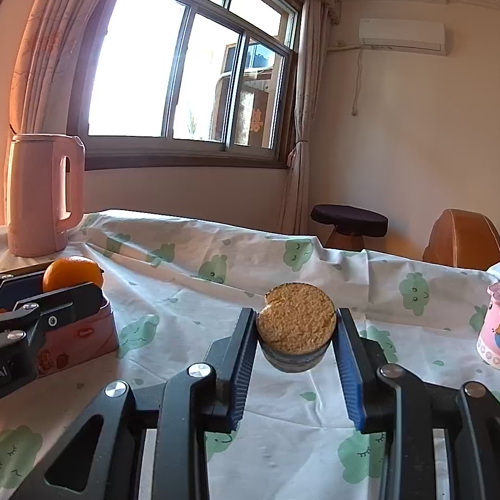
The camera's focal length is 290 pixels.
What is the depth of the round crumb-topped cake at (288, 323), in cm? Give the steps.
True span ≈ 3.0 cm
Endpoints: (260, 312), (329, 341)
Span in the image = √((329 - 260)² + (341 - 312)²) = 75 px
Depth = focal length × true span / span in the image = 290 × 3.0 / 75 = 11.6 cm
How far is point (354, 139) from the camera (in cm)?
239.6
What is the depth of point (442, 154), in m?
2.044
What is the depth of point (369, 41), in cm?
204.7
